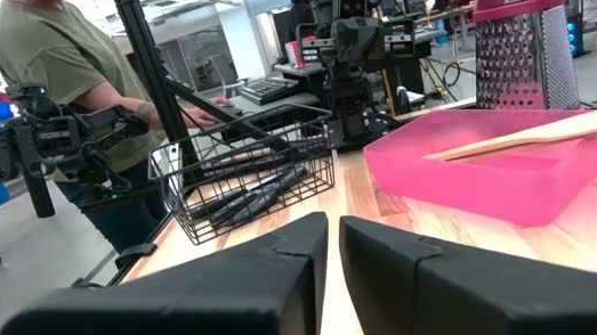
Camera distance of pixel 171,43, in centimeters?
496.9 centimeters, roughly.

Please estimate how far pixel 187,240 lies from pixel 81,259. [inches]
Estimated: 106.1 inches.

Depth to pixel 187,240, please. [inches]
That's 22.7 inches.

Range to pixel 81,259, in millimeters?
2774 millimeters, roughly.

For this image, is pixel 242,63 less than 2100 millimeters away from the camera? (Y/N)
N

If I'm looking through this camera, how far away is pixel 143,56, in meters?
It's 0.722 meters away.

